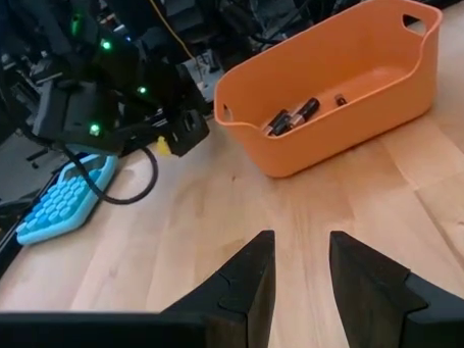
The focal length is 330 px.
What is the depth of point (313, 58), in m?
0.378
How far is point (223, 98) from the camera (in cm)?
35.7
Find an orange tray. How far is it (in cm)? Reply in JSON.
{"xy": [332, 86], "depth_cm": 39.3}
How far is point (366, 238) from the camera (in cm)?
23.1
